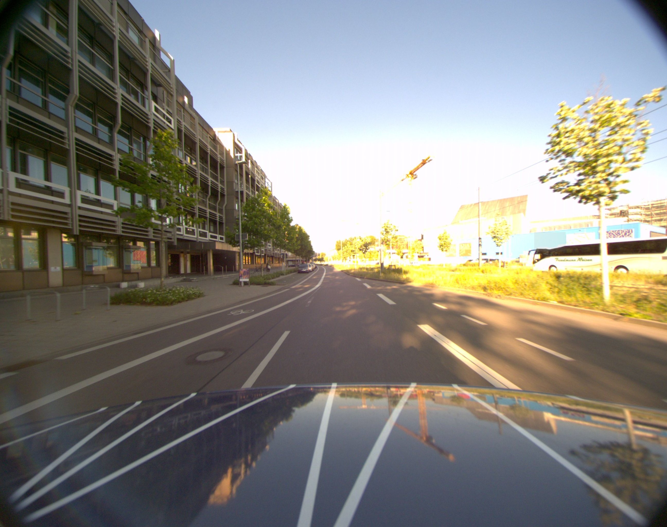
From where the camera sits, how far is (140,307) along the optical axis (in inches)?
381

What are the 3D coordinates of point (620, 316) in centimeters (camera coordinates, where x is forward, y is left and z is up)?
(542, -662, -118)

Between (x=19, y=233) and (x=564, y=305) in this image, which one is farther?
(x=19, y=233)

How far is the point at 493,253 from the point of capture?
6990 centimetres

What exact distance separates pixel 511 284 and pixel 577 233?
6676cm

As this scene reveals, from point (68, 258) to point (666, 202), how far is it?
132024 millimetres

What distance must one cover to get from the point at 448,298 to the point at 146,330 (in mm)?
10747

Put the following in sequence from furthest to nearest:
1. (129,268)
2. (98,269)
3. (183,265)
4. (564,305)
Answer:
(183,265) > (129,268) > (98,269) > (564,305)

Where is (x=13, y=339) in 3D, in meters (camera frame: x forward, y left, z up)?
(5.64, 7.75, -1.76)

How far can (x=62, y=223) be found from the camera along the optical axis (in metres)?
11.6

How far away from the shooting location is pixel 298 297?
12.2 m

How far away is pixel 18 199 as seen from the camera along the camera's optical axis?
10.7 m

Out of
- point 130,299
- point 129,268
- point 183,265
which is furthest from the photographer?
point 183,265

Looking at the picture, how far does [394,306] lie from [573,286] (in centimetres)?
612

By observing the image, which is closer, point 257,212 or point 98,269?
point 98,269

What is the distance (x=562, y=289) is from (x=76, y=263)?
23176 mm

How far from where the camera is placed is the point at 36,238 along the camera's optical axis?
1164cm

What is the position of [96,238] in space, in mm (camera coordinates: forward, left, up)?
(15775, 16072, 1828)

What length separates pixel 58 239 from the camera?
1224 centimetres

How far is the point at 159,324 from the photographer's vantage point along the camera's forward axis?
7.13 m

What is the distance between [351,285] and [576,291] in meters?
11.9

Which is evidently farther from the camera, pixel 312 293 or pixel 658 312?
pixel 312 293

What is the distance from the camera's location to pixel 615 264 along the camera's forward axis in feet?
68.2
